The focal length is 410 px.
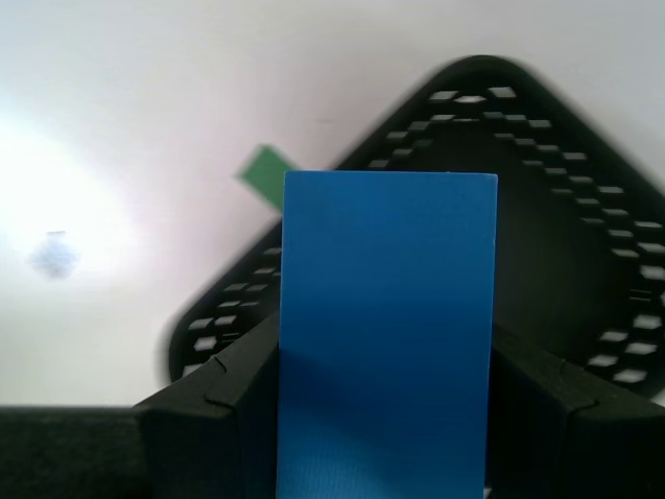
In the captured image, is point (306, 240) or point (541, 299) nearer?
point (306, 240)

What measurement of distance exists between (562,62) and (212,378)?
220mm

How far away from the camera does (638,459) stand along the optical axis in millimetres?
46

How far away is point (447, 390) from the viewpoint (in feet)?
0.255

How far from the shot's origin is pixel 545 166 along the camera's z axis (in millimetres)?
206

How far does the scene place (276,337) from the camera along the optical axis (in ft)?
0.277

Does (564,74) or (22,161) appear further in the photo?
(22,161)

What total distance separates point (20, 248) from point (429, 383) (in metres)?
0.291

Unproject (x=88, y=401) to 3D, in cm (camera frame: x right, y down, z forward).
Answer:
(-15.3, 9.5, 25.2)

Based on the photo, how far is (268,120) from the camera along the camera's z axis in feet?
0.768

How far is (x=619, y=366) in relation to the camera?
196mm

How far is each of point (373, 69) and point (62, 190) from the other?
208 millimetres

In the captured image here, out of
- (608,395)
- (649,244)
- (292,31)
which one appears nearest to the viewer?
(608,395)

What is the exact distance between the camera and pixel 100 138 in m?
0.254

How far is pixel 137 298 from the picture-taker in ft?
0.807

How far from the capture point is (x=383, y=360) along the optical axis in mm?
80

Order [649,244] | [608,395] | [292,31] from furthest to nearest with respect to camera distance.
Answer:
1. [292,31]
2. [649,244]
3. [608,395]

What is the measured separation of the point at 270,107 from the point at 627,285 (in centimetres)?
21.5

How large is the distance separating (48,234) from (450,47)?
0.877 feet

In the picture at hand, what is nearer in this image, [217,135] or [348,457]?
[348,457]

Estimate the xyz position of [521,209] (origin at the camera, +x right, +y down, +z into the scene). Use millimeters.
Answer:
(100, -21, 212)

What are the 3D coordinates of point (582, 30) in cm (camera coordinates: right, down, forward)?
(12.3, -10.8, 19.5)

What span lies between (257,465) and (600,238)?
0.209m
